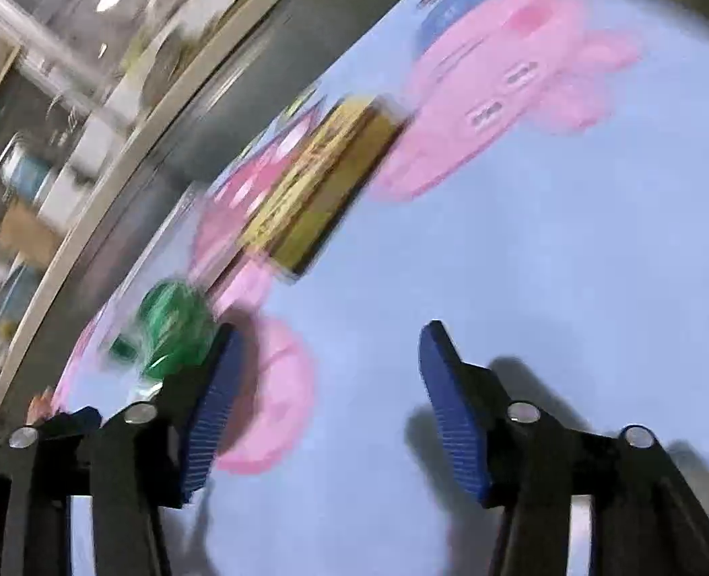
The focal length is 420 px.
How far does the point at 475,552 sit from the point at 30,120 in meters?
1.661

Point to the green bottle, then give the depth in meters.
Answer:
(170, 325), 0.224 meters

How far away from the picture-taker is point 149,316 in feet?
0.777

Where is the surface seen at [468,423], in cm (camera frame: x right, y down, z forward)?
(2.3, 2.8, 7.9)

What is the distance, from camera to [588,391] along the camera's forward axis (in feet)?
0.344

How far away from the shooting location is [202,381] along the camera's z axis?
8.9cm

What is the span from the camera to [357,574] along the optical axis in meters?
0.126

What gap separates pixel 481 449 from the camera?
7.3cm

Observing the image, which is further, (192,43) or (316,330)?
(192,43)

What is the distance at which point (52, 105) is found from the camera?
99.8cm

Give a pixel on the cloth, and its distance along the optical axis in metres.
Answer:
(594, 264), 0.119 metres

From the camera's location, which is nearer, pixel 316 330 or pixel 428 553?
pixel 428 553

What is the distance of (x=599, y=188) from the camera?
126 millimetres

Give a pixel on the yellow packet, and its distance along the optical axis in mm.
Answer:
(318, 184), 229 mm

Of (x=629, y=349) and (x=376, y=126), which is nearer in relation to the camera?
(x=629, y=349)

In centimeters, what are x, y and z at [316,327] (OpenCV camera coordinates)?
(-1.9, 2.0, 20.7)

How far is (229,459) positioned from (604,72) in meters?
0.265

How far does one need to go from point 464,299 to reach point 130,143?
0.801 meters

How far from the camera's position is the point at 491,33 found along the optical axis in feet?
0.678

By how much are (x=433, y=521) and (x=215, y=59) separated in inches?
31.65
